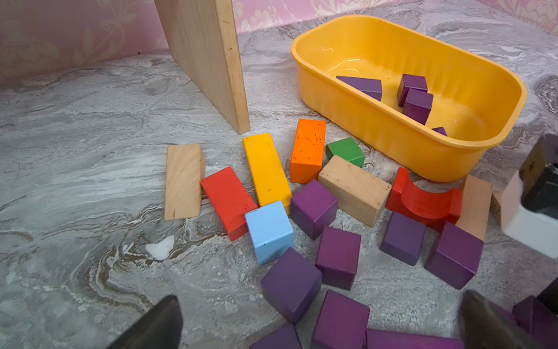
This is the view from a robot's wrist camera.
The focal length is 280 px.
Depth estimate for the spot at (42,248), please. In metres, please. Around 0.260 metres.
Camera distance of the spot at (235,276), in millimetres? Around 233 millimetres.
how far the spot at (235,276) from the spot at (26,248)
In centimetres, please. Around 16.7 centimetres.
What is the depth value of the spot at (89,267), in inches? Around 9.7 inches.
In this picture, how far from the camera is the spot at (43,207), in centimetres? Around 28.4 centimetres.
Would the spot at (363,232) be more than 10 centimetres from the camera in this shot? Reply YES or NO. YES.
